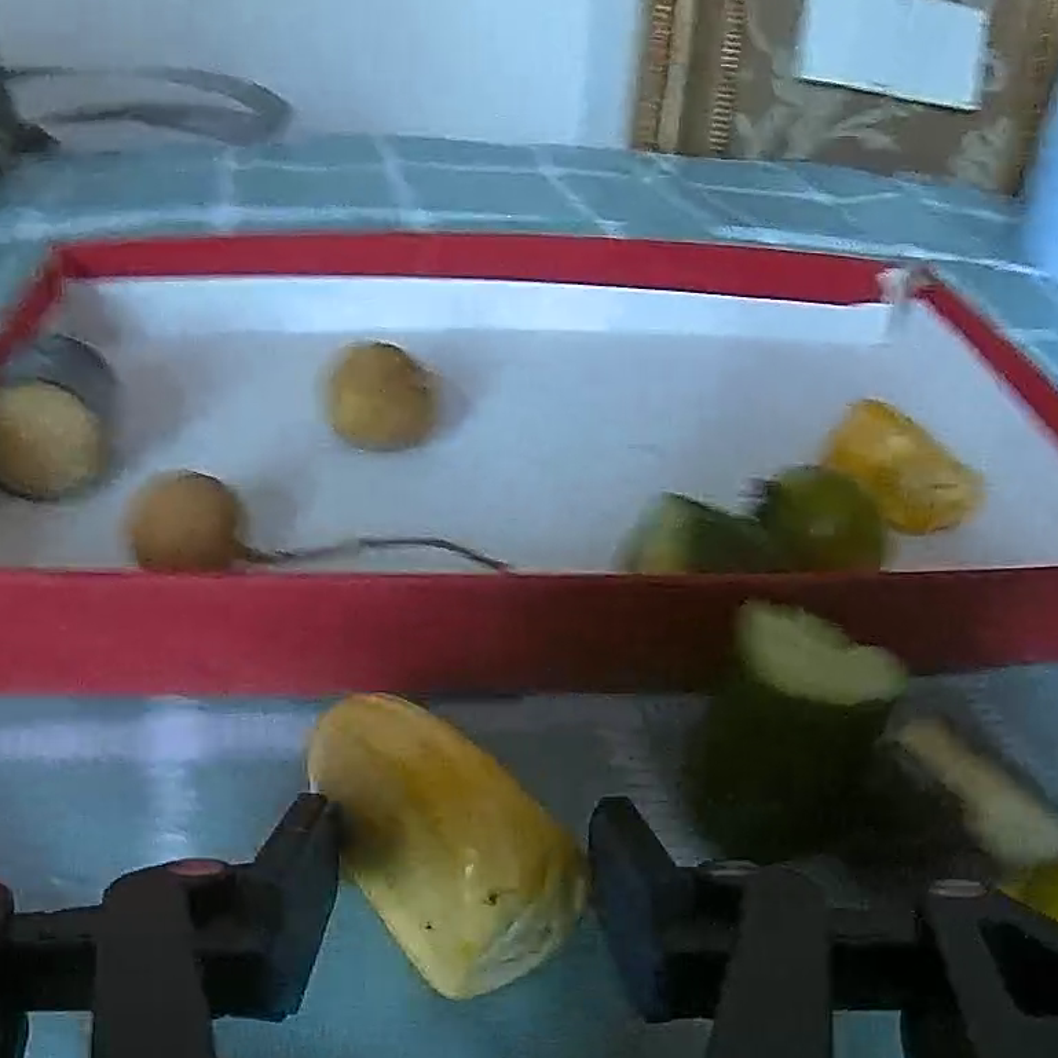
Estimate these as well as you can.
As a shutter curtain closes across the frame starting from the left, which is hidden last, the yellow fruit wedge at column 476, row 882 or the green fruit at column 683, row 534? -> The green fruit
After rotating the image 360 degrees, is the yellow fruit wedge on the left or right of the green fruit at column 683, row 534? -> Left
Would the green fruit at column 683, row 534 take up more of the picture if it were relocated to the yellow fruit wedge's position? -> Yes
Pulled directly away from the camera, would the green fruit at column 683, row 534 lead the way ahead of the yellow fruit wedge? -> Yes
